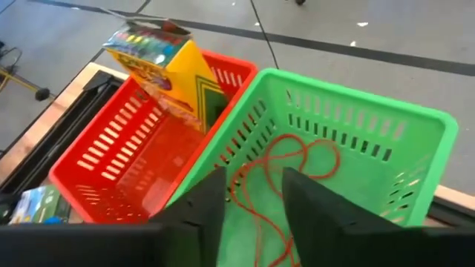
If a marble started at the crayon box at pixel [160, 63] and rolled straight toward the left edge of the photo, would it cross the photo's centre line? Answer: no
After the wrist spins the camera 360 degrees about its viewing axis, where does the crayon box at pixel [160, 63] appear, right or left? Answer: left
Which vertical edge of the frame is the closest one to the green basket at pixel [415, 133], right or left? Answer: right
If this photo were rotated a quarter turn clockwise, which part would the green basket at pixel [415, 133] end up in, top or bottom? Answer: bottom
